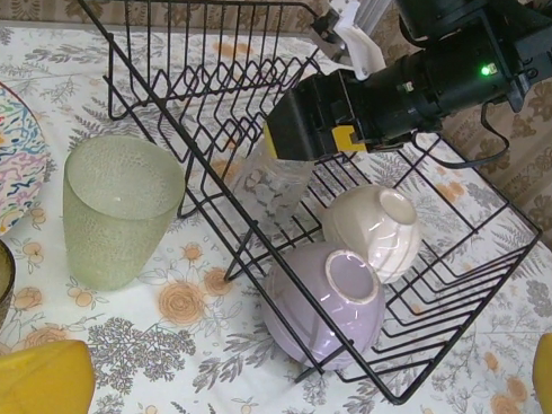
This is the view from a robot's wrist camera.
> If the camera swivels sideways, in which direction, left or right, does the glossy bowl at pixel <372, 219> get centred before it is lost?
Right.
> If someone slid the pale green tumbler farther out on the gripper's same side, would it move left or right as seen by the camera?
Left.
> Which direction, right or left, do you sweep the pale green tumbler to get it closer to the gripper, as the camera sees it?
Right.
